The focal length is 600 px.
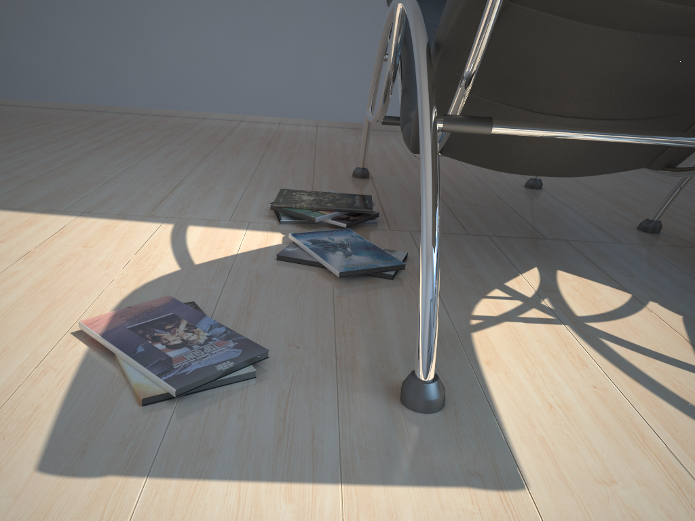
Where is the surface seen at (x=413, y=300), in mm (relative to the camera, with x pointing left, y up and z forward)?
(-151, -92, 1373)

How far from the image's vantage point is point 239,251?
160cm

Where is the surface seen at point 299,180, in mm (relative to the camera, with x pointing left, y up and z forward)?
(195, 324, 2448)

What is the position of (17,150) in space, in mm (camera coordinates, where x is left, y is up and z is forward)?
(1428, 474, 2603)

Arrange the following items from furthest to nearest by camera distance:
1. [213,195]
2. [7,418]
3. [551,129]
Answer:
[213,195] → [551,129] → [7,418]

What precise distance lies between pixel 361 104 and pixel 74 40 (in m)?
1.85

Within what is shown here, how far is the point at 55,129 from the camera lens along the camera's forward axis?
125 inches

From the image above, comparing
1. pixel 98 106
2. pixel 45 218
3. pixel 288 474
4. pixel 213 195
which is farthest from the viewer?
pixel 98 106

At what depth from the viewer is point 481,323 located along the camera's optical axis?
1.28m

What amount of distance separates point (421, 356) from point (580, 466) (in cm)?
28

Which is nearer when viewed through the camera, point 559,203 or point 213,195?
point 213,195

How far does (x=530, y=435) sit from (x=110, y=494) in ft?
1.96

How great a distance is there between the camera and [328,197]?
197 centimetres

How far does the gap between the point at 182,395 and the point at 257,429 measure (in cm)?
15

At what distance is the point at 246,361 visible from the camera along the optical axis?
102cm

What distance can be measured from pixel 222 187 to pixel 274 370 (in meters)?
1.34

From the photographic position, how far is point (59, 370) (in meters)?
0.99

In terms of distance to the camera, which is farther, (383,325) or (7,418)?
(383,325)

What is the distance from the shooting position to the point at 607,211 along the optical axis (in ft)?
7.61

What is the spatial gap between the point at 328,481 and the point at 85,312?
0.67m

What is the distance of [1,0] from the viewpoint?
370 cm

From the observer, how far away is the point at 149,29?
12.4ft

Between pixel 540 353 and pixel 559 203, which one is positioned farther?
pixel 559 203
